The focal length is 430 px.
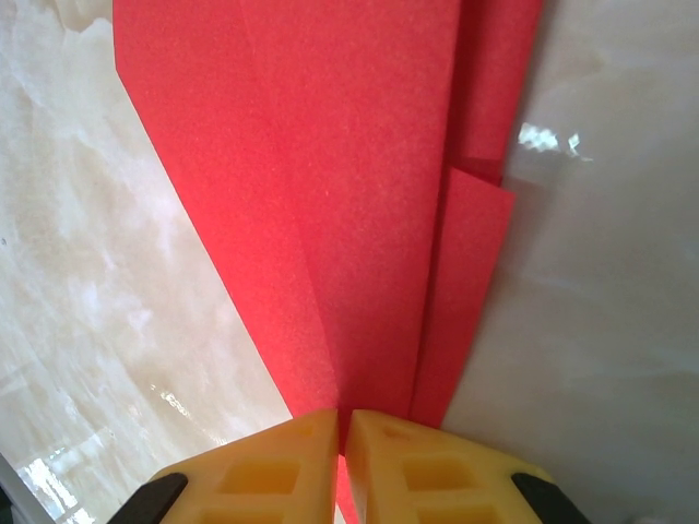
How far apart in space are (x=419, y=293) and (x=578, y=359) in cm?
2.5

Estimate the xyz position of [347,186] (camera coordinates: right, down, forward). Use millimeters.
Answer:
(0, -14, 72)

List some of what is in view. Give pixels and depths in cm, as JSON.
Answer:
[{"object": "paper plane", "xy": [360, 197], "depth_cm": 7.2}, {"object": "pale marbled table", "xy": [612, 273], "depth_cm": 5.6}]

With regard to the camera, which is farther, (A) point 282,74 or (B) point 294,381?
(B) point 294,381

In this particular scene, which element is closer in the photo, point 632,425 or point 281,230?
point 632,425

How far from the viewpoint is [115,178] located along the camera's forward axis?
0.117 m

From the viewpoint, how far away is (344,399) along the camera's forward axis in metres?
0.088

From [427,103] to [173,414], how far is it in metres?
0.119

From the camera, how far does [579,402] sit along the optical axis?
0.207ft

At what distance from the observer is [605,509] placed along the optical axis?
0.065m

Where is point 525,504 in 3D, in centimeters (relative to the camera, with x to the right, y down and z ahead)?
(2.3, 3.1, 5.6)

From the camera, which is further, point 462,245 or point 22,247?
point 22,247

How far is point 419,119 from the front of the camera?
0.205 feet

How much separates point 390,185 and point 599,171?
0.029 m

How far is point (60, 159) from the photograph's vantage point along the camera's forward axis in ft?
0.431

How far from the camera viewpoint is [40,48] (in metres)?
0.121

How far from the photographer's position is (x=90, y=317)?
5.80 inches
